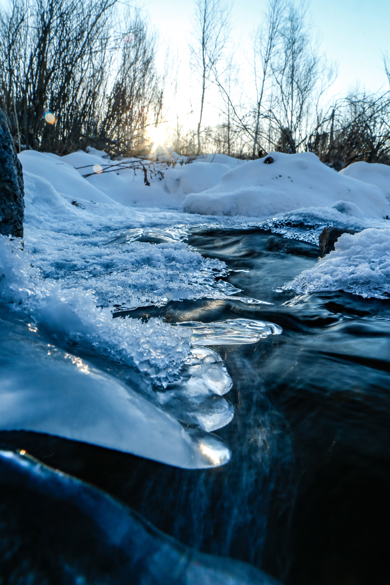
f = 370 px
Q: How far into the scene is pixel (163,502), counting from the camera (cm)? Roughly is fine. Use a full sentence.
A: Pixel (163,502) appears at a camera distance of 40 cm.
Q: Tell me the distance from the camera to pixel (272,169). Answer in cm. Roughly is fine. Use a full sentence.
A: Relative to the camera, pixel (272,169) sits at a depth of 193 cm.
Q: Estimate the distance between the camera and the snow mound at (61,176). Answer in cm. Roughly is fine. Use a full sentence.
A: Measured from the camera, the snow mound at (61,176) is 170 cm away.
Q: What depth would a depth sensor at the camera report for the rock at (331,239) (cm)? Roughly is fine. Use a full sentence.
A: The rock at (331,239) sits 105 cm from the camera.
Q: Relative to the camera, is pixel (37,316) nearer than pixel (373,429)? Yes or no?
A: no
